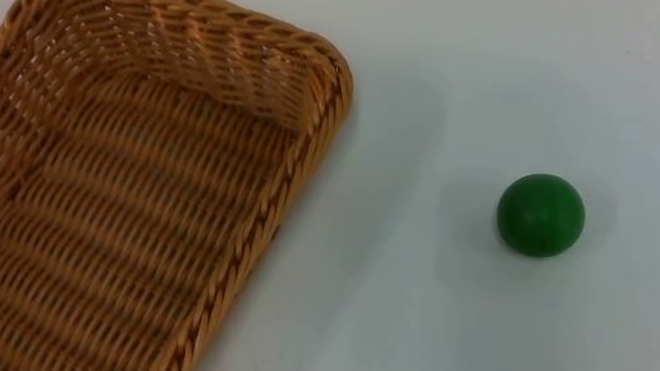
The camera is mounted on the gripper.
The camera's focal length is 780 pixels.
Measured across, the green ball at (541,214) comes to 1.7 inches.
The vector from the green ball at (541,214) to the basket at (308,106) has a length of 5.1 inches.
